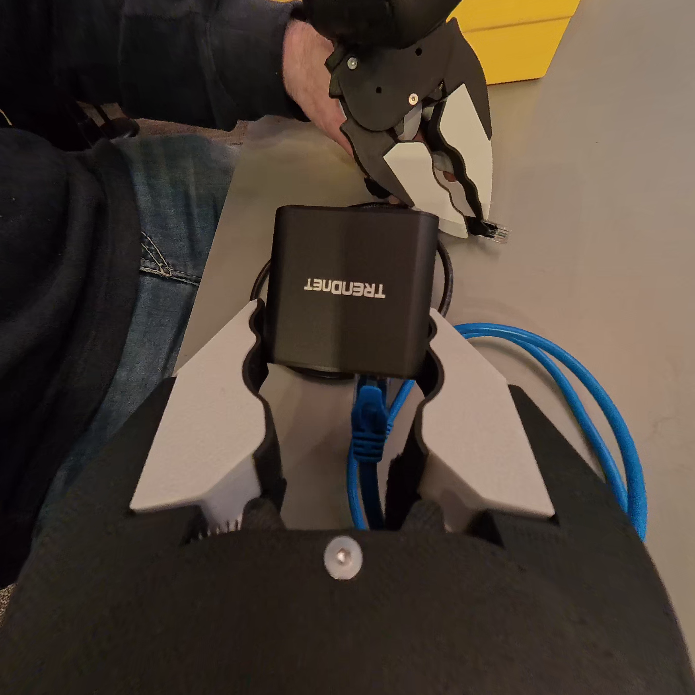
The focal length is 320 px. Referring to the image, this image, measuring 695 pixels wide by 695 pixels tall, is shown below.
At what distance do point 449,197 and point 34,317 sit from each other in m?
0.30

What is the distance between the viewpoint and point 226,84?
0.25 m

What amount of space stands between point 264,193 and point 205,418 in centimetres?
29.7

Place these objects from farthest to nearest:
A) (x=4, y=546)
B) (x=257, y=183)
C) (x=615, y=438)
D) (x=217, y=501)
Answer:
(x=257, y=183) → (x=4, y=546) → (x=615, y=438) → (x=217, y=501)

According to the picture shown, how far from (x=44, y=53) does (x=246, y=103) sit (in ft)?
0.54

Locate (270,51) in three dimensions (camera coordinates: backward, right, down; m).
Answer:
(-0.227, -0.057, -0.219)

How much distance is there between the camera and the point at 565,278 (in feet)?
0.77

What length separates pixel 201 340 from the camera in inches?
9.81

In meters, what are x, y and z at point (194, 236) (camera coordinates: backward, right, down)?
(-0.326, -0.159, -0.116)

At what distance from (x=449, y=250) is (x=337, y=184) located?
132 mm

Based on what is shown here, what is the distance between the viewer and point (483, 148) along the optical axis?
0.22 meters

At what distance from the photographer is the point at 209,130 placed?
4.955 feet

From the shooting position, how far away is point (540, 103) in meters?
0.32

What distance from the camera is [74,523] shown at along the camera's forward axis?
0.06 meters

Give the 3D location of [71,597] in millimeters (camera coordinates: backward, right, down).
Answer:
(-49, -42, 37)

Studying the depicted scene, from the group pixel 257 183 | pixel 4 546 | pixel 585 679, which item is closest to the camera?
pixel 585 679

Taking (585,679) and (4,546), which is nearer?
(585,679)

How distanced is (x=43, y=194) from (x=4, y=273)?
0.248ft

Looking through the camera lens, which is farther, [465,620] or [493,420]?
[493,420]

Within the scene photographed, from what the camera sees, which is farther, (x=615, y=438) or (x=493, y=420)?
(x=615, y=438)

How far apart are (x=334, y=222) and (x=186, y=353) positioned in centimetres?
19.5

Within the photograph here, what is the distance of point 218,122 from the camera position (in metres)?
0.27

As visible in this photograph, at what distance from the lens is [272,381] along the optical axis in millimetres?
228
